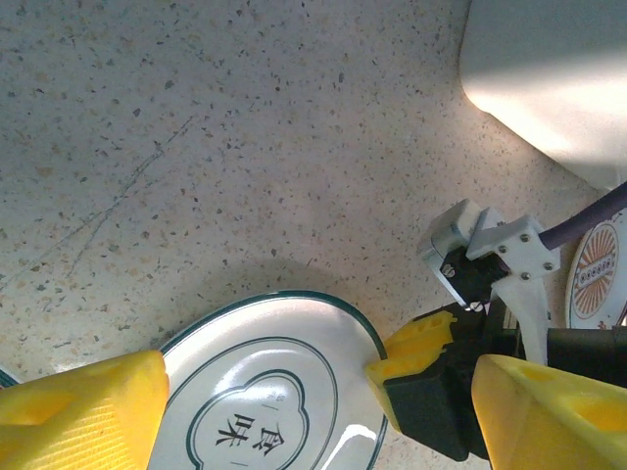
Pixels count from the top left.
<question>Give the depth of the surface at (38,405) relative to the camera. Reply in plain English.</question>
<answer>It's roughly 0.071 metres from the lens.</answer>
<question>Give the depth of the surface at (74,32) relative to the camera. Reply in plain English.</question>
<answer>It's roughly 0.146 metres from the lens.</answer>
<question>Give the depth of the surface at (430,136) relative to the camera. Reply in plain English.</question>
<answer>It's roughly 0.259 metres from the lens.</answer>
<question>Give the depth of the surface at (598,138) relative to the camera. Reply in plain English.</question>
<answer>It's roughly 0.260 metres from the lens.</answer>
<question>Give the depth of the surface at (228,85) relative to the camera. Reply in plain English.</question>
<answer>It's roughly 0.181 metres from the lens.</answer>
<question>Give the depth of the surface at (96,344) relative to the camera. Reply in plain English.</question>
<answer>It's roughly 0.168 metres from the lens.</answer>
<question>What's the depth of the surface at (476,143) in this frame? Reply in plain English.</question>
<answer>0.287 metres.</answer>
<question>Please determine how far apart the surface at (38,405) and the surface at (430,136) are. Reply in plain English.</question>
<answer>Somewhere around 0.250 metres.</answer>
